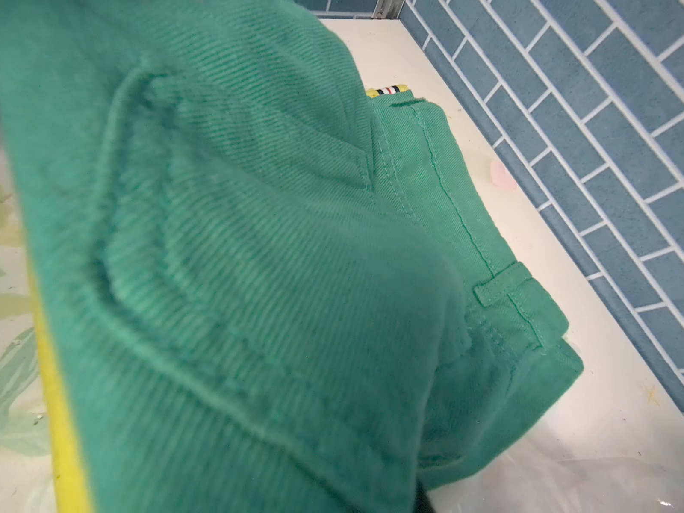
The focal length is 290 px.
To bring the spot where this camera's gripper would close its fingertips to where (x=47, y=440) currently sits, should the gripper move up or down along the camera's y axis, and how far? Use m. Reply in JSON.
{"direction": "down", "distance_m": 0.049}

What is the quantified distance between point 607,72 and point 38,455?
24.80 inches

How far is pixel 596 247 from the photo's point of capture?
0.423 meters

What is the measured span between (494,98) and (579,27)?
11.9 cm

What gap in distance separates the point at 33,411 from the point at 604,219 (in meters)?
0.624

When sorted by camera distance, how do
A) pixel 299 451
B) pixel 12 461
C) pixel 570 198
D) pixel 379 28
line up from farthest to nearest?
pixel 379 28
pixel 570 198
pixel 12 461
pixel 299 451

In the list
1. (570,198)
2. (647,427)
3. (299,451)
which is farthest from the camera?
(570,198)

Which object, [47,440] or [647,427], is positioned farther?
[647,427]

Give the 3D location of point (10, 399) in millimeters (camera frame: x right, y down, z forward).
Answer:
(-199, 80, 175)

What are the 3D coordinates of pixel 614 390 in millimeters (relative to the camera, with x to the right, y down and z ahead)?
(343, 157, 348)

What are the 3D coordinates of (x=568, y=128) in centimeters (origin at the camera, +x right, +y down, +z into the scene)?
(32.0, -16.8, 40.3)

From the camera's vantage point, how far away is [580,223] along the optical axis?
42.9cm

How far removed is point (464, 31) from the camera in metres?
0.466

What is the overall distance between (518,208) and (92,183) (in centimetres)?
48.2

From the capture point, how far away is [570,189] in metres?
0.425

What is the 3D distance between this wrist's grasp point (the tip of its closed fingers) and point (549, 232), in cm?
45.9

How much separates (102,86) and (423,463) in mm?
191

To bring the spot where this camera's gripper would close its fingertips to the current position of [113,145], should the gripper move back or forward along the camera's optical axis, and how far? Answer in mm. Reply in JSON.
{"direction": "back", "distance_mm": 43}

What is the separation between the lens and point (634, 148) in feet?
1.176

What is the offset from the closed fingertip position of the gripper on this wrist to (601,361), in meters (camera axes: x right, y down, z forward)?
(0.331, 0.073, 0.264)

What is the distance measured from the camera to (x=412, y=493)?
61 millimetres

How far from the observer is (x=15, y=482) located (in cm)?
16.3

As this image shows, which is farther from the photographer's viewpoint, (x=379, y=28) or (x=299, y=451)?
(x=379, y=28)

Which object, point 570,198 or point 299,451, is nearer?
point 299,451

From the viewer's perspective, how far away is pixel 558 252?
412mm

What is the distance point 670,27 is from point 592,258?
0.266m

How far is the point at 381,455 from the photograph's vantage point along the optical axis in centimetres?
6.3
